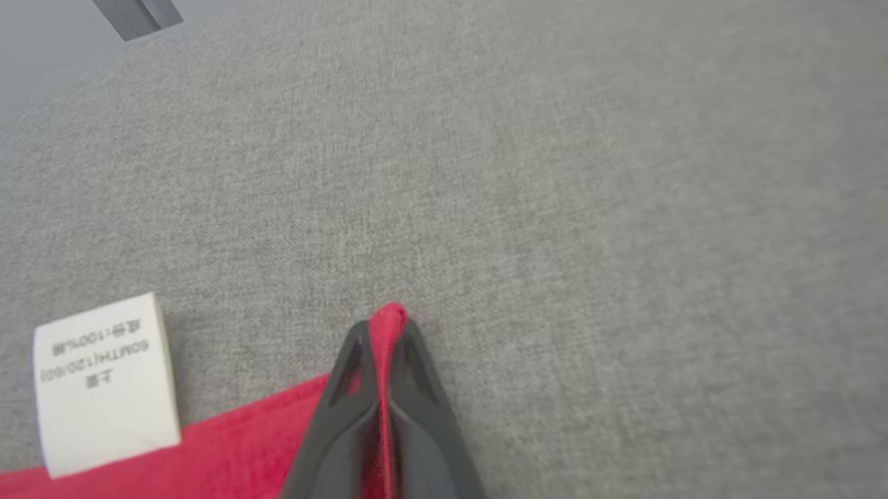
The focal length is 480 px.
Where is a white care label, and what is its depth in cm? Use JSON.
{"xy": [102, 367], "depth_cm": 9.5}
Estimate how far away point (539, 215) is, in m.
0.101
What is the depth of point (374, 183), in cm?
11.9
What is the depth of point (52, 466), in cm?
9.1
